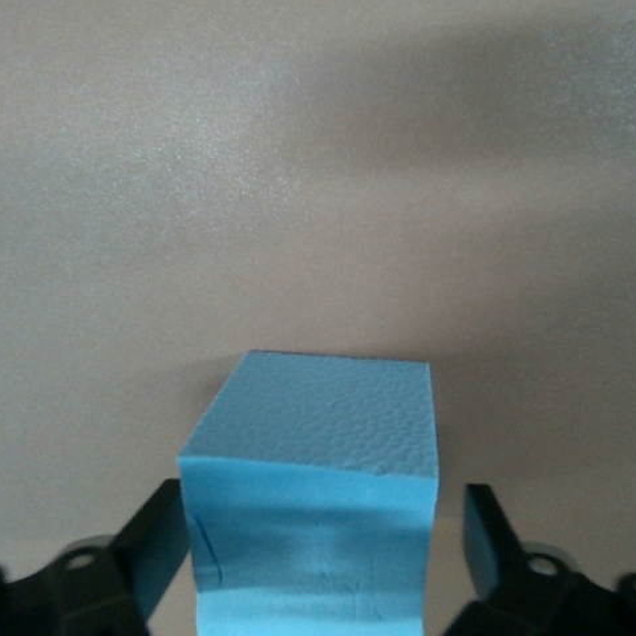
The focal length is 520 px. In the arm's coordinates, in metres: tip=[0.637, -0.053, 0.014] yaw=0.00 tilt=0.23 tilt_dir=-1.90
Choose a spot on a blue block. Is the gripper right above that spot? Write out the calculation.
Blue block: at (310, 460)
Going straight down, the gripper lands at: (327, 517)
Gap right in the image ≈ 0.003 m
Gap up in the image ≈ 0.045 m
Image right, in the arm's axes = (cos(yaw), sin(yaw)) = (cos(0.00), sin(0.00)) = (1.000, 0.000)
Image up, in the arm's axes = (-sin(yaw), cos(yaw)) = (0.000, 1.000)
Move = gap right × image right + gap up × image up = 0.003 × (1.000, 0.000) + 0.045 × (0.000, 1.000) = (0.003, 0.045) m
New position = tip + move = (0.637, -0.053) + (0.003, 0.045) = (0.640, -0.008) m
Length of the move = √(0.003² + 0.045²) = 0.045 m
Lined up (within 0.02 m)? 0.045 ≥ 0.02, so no
